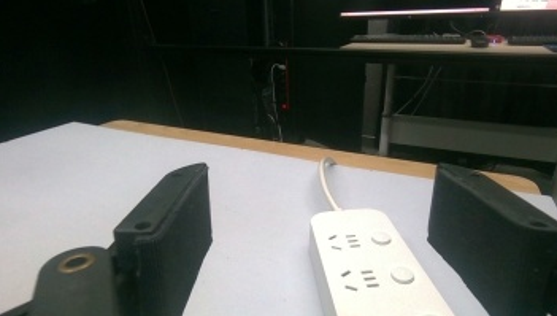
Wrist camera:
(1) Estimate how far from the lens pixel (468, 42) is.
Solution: Pixel (468, 42) sits about 132.4 cm away.
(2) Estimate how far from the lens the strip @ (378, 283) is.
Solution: The strip @ (378, 283) sits about 22.1 cm away.
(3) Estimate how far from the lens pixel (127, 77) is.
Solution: Pixel (127, 77) sits about 149.9 cm away.
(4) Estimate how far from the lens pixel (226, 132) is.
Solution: Pixel (226, 132) sits about 182.4 cm away.
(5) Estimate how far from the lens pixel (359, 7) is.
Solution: Pixel (359, 7) sits about 161.1 cm away.
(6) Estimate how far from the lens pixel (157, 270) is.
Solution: Pixel (157, 270) sits about 6.7 cm away.
